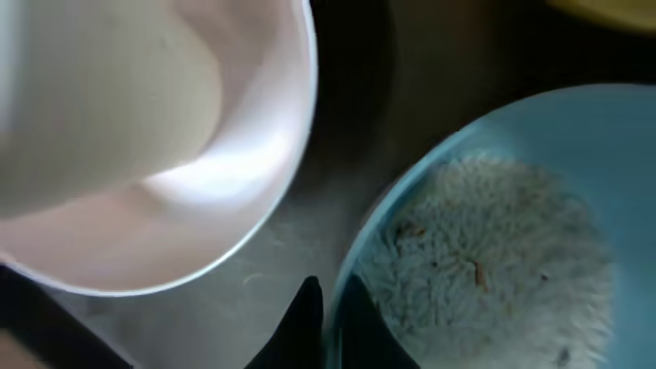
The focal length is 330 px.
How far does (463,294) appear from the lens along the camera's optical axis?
119 mm

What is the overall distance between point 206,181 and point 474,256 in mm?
106

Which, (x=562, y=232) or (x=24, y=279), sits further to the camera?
(x=24, y=279)

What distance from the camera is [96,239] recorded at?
109mm

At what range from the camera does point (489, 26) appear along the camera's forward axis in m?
0.119

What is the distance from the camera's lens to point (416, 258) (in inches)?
4.60

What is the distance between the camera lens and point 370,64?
0.411 ft

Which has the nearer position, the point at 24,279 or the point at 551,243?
the point at 551,243

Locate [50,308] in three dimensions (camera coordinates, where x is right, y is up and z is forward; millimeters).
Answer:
(-127, -58, 153)

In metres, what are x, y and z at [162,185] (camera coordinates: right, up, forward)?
(-0.067, -0.001, 0.137)

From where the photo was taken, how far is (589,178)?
111 millimetres

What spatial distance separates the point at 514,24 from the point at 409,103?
45mm

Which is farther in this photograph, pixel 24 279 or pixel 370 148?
pixel 24 279

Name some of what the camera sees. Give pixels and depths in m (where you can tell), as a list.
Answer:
- rice crumbs [482, 268]: 0.118 m
- blue bowl [492, 205]: 0.116 m
- white bowl [134, 133]

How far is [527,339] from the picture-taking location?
0.394 feet

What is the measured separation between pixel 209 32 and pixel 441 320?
0.141 meters

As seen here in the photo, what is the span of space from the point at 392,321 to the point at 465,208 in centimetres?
4.7

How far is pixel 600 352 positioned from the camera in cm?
11.9
